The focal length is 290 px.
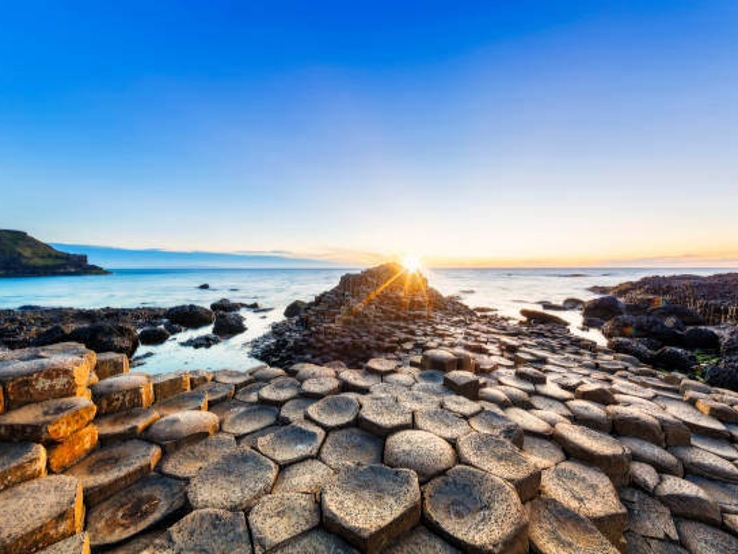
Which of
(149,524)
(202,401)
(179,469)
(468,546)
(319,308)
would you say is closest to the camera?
(468,546)

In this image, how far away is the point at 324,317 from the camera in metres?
11.0

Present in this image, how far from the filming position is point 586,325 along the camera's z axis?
12.5 metres

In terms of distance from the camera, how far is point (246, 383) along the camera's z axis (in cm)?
398

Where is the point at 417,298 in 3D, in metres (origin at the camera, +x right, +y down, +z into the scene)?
(2.75, 1.25, 15.65)

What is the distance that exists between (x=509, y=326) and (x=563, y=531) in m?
9.90

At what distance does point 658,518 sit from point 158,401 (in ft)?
15.3

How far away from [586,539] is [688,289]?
30.4 meters

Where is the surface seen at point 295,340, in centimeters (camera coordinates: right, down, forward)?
(-236, 212, 951)

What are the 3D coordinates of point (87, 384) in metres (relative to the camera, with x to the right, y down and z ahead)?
(-2.58, 1.01, 2.80)

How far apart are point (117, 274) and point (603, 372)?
3689 inches

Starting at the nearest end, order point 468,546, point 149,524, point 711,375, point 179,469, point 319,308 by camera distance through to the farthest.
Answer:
point 468,546 < point 149,524 < point 179,469 < point 711,375 < point 319,308

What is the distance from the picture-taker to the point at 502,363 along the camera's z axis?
17.6 feet

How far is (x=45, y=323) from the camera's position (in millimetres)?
13273

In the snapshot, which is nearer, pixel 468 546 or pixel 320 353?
pixel 468 546

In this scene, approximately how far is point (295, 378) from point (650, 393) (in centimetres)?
503

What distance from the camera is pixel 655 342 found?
8.31 metres

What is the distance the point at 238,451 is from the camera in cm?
238

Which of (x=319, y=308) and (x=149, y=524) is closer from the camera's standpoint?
(x=149, y=524)

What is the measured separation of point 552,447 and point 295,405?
8.63 ft

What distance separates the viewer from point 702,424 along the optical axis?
2949 mm

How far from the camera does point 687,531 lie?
1931 millimetres

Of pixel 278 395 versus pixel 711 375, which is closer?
pixel 278 395
